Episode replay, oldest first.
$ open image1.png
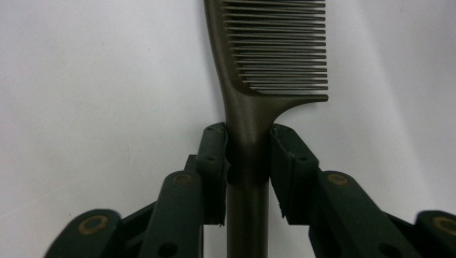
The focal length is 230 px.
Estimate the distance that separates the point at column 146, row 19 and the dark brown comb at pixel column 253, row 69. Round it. 0.05m
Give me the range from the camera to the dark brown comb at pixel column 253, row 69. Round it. 0.08m
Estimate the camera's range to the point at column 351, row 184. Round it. 0.07m
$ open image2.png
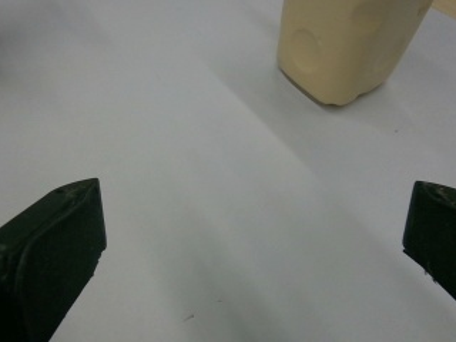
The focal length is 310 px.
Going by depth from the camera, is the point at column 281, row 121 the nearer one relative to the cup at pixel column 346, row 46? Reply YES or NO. NO
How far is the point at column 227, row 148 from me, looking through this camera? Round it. 0.24m
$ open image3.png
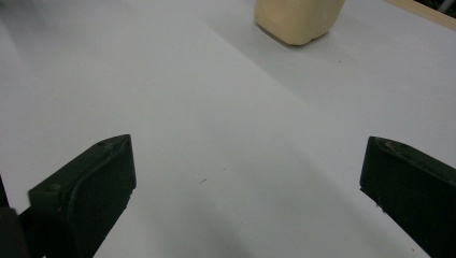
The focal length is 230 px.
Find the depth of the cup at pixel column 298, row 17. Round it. 0.24m
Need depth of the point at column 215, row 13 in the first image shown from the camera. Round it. 0.08m
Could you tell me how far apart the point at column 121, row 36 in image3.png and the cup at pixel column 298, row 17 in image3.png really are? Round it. 0.20m
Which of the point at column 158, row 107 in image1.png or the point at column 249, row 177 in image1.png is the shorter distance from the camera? The point at column 249, row 177 in image1.png
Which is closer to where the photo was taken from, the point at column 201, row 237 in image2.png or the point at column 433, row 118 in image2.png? The point at column 201, row 237 in image2.png
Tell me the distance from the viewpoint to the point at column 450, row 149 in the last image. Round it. 0.20m
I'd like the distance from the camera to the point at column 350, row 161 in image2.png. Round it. 0.23m
